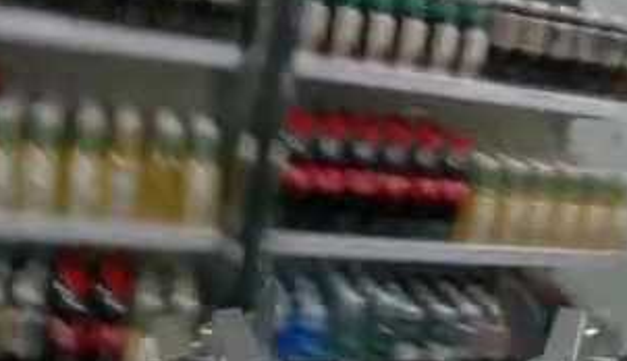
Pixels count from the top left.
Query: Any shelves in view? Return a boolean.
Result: true
